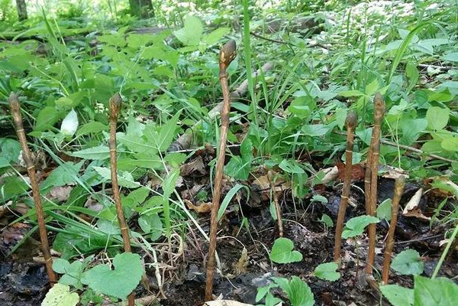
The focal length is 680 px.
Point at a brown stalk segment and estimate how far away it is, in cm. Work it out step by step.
Pixel: (219, 164)
Edges: (208, 300), (230, 40)
Apparent size = √((230 - 208)² + (300 - 40)²) = 261 px
Physical size ≈ 28.7 cm
Depth = focal length · physical size / apparent size = 680 · 28.7 / 261 = 74.8 cm
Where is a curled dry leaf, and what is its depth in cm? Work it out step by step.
Pixel: (414, 206)
Edges: (414, 216), (419, 188)
Apparent size = √((419 - 414)² + (216 - 188)²) = 28 px
Physical size ≈ 4.0 cm
Depth = focal length · physical size / apparent size = 680 · 4.0 / 28 = 97.1 cm
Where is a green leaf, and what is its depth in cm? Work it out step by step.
Pixel: (116, 276)
Edges: (82, 282), (143, 267)
Apparent size = √((143 - 82)² + (282 - 267)²) = 63 px
Physical size ≈ 6.8 cm
Depth = focal length · physical size / apparent size = 680 · 6.8 / 63 = 73.4 cm
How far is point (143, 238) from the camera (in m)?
0.93
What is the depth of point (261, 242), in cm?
96.7
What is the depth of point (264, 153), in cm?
114.1
